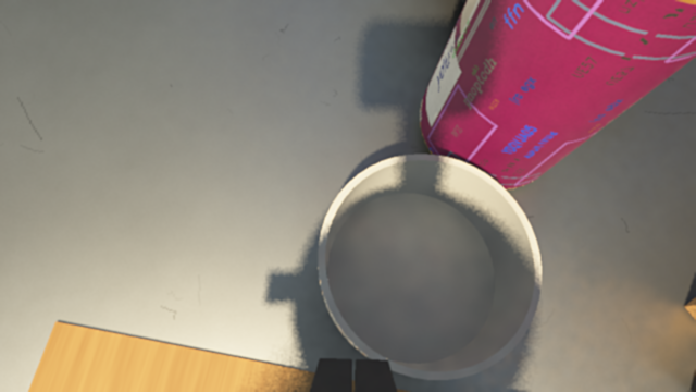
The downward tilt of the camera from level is 70 degrees.
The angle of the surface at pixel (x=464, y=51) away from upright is 0 degrees.
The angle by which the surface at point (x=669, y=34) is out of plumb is 0 degrees.
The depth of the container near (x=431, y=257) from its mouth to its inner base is 0.030 metres.
